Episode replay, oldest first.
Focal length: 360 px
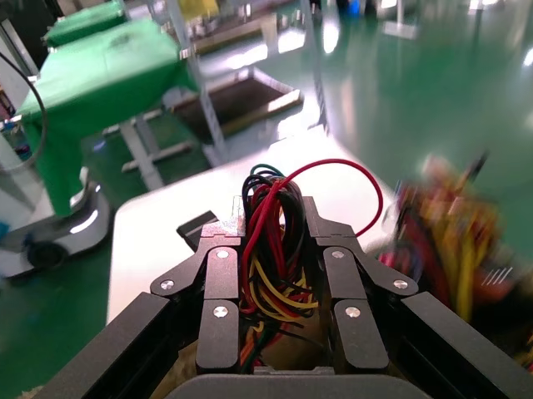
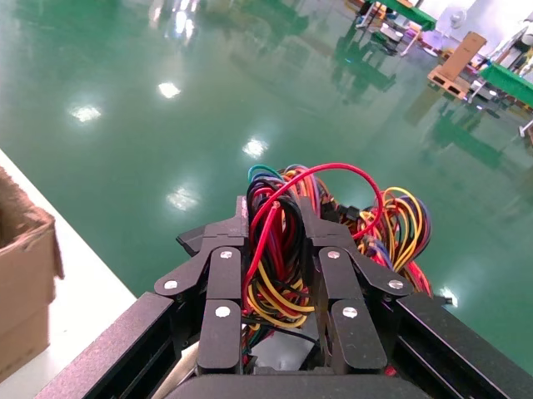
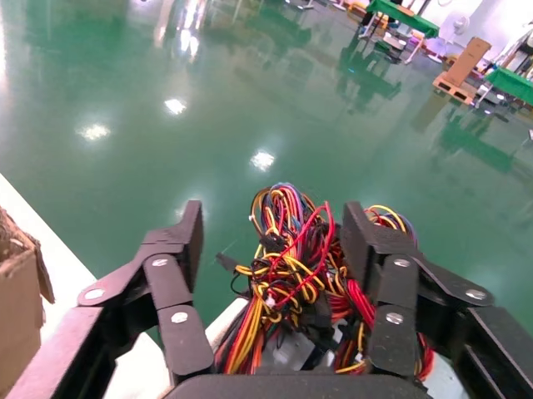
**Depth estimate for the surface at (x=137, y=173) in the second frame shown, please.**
It's about 1.91 meters away.

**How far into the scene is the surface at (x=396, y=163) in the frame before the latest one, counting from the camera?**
Looks like 3.42 meters.

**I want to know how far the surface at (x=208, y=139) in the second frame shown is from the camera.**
Roughly 2.40 meters from the viewpoint.

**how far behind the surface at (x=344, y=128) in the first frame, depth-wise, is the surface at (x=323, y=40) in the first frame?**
By about 1.61 meters.

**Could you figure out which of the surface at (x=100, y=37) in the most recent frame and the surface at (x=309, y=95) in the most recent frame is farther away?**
The surface at (x=309, y=95) in the most recent frame sits farther back.

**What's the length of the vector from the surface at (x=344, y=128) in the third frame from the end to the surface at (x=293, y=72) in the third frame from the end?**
Around 1.19 meters.

